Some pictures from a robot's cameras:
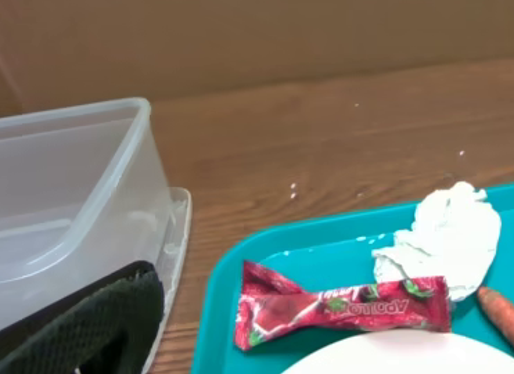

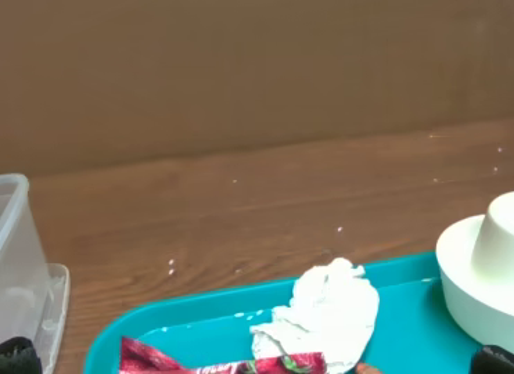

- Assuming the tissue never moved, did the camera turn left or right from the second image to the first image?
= left
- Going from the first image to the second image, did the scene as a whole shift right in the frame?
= no
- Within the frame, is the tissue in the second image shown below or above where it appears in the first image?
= below
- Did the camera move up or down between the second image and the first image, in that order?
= down
